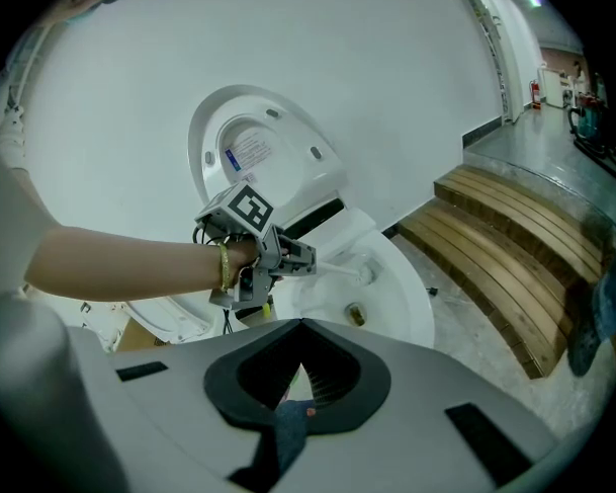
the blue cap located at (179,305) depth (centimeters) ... not in frame
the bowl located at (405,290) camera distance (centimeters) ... 31
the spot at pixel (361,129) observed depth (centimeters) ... 54
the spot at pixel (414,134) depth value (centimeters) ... 58
